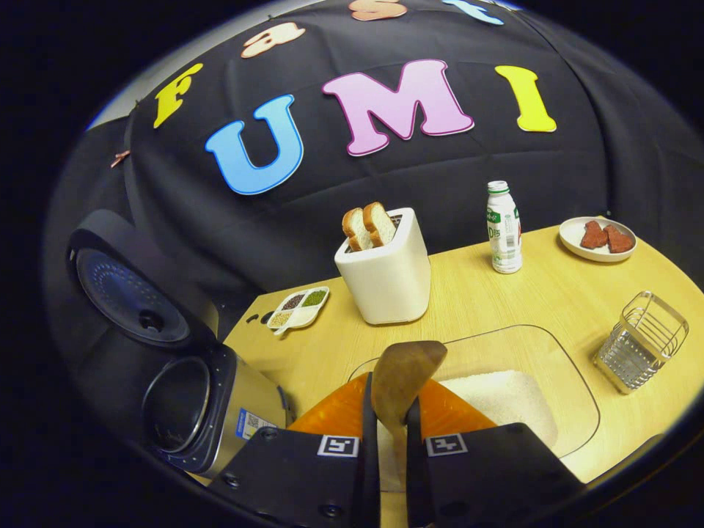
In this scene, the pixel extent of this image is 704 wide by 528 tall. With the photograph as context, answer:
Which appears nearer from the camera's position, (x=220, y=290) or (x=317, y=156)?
(x=317, y=156)

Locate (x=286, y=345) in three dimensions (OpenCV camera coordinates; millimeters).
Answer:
(-146, 194, 462)

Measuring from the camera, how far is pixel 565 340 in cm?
21.1

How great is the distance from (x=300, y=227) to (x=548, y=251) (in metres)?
0.682

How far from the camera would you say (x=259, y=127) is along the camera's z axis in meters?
0.552

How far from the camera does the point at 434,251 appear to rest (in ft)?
2.247

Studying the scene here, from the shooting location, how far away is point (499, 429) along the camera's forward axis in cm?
5.2

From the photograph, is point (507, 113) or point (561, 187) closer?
point (507, 113)

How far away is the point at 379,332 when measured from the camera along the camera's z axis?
0.409 meters

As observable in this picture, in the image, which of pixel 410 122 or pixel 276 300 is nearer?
pixel 410 122

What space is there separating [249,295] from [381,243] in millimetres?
623

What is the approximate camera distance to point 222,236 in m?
0.705

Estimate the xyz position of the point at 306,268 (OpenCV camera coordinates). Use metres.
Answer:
(-0.148, 0.014, 0.760)

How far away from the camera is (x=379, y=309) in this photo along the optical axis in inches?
15.83

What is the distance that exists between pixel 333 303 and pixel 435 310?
245mm

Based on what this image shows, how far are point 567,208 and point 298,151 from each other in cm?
89.7

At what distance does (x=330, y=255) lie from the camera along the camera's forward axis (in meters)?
0.731

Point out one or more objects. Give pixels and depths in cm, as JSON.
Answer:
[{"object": "pale wooden table", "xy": [549, 293], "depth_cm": 30.5}]
